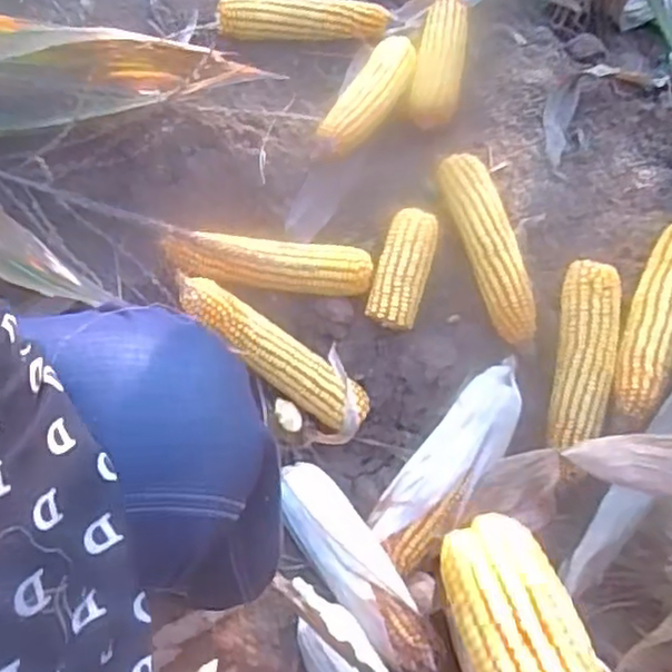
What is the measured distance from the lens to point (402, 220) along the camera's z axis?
80.8 cm

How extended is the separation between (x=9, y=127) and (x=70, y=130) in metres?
0.07

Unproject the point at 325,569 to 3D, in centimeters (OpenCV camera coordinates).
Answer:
(-1.4, 22.0, 73.1)

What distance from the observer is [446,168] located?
33.04 inches

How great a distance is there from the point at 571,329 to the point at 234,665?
476mm

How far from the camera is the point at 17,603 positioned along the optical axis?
22.5cm

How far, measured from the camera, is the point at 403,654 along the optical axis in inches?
27.48

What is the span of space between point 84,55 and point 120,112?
0.245 feet

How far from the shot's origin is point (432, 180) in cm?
84.1

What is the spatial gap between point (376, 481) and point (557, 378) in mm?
217

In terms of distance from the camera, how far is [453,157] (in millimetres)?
846

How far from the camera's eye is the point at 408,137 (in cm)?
87.0

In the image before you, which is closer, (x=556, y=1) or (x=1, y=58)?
(x=1, y=58)

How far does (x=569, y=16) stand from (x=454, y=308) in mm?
503

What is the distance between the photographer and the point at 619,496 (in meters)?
0.78

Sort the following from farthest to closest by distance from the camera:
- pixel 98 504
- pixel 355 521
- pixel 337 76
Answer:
pixel 337 76 > pixel 355 521 > pixel 98 504

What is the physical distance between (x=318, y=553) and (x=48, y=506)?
517mm

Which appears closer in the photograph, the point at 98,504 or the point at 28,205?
the point at 98,504

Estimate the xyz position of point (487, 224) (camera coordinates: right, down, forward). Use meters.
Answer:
(0.158, -0.122, 0.816)

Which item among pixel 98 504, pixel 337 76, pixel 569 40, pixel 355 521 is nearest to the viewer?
pixel 98 504

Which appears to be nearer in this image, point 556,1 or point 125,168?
point 125,168

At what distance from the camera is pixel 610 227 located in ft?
2.90

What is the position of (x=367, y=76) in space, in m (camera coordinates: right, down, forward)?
(0.035, -0.304, 0.855)
